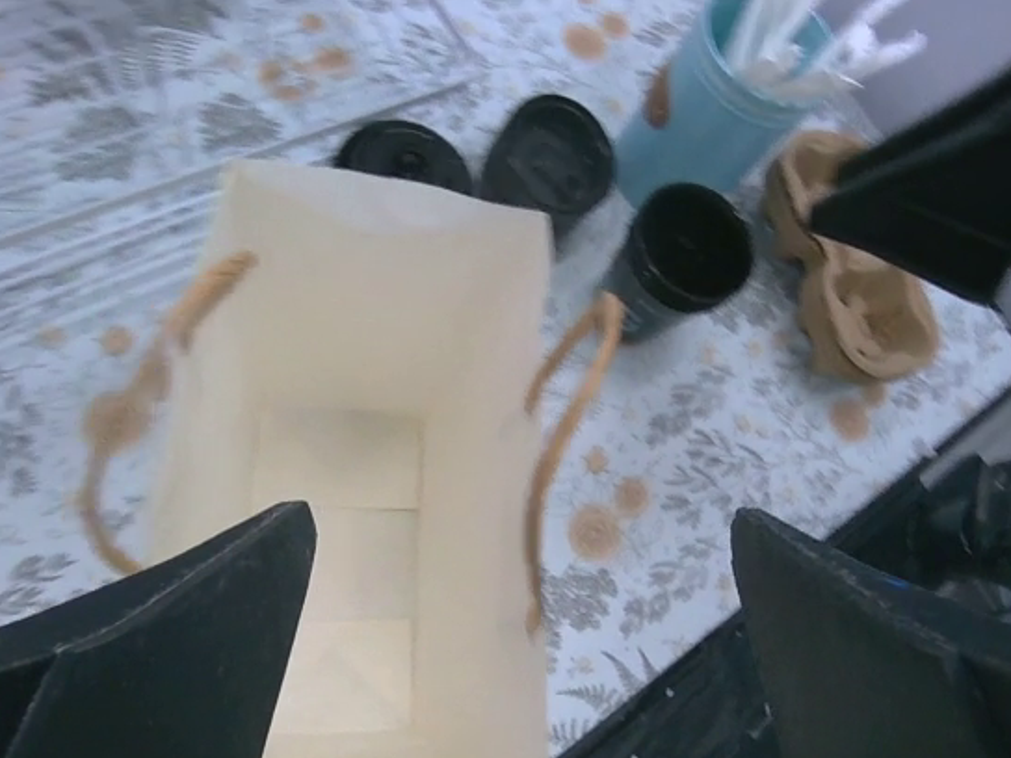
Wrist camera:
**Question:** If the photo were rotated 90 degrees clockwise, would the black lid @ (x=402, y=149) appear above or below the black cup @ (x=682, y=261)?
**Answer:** above

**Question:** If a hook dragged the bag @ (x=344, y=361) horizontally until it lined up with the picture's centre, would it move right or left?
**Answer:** right

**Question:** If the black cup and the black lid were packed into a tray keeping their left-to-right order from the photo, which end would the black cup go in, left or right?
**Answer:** right

